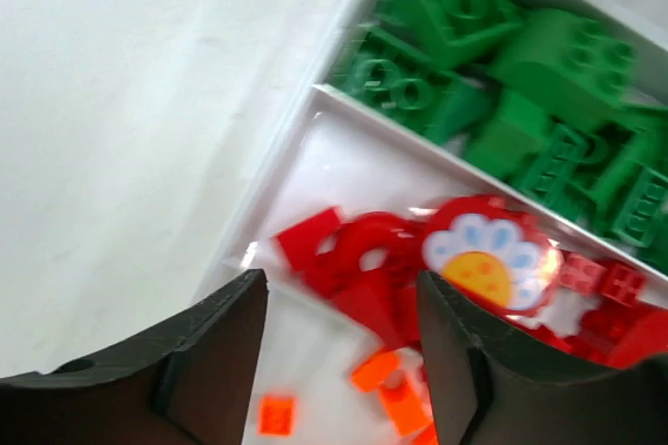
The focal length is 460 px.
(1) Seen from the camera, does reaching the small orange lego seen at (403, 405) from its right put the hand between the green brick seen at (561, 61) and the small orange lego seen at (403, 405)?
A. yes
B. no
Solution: A.
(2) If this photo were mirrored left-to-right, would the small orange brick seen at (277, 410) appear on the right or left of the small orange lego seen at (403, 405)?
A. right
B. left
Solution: A.
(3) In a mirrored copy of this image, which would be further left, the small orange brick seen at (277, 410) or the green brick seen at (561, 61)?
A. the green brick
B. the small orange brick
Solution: A.
